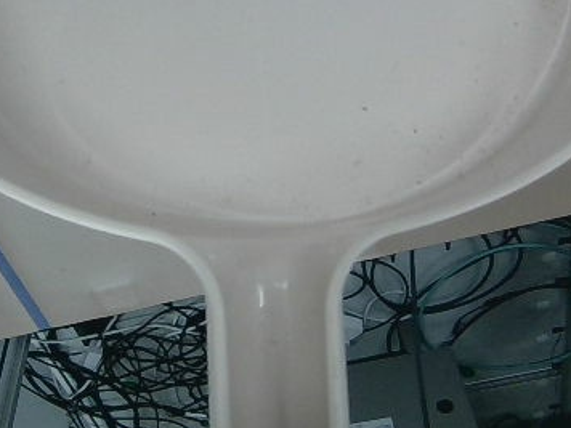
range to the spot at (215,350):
154 millimeters
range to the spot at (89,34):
229 millimeters
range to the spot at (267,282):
163 millimeters
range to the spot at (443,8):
230 millimeters
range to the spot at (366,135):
229 millimeters
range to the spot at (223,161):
227 millimeters
